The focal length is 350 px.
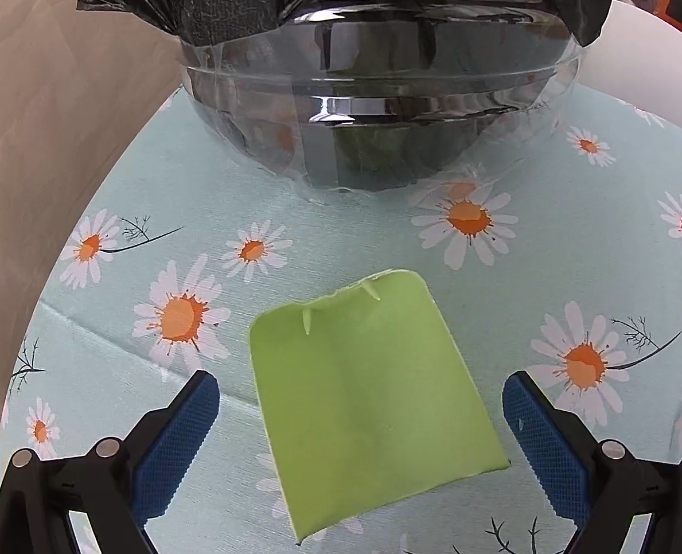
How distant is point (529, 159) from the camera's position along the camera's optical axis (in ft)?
0.64

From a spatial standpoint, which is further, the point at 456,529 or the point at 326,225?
the point at 326,225

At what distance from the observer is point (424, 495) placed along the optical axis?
12.1 centimetres

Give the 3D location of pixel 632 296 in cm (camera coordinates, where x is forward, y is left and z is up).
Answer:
(14.4, -15.9, -1.1)

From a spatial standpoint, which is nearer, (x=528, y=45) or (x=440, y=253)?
(x=528, y=45)

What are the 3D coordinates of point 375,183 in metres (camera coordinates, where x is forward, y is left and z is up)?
(0.157, -0.016, 0.043)

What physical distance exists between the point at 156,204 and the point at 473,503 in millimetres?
245

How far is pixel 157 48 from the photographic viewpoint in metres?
0.43

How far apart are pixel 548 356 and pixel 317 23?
160 millimetres

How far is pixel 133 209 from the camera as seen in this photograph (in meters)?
0.21

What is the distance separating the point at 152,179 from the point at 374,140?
0.18 meters

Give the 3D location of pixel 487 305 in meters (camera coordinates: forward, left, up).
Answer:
(0.155, -0.068, -0.013)

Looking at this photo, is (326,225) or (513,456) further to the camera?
(326,225)

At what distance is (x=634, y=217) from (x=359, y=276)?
0.18 meters

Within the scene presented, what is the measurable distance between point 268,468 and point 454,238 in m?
0.14

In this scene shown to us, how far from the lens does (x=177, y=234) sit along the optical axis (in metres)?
0.19

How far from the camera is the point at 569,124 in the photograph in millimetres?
208

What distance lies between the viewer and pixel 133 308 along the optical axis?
17.5cm

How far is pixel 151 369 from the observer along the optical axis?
0.16 metres

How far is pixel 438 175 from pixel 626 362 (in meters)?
0.14

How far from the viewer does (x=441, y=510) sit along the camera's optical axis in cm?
11.7

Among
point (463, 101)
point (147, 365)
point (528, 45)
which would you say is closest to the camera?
point (528, 45)

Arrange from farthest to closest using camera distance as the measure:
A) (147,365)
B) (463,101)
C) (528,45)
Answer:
(147,365)
(463,101)
(528,45)
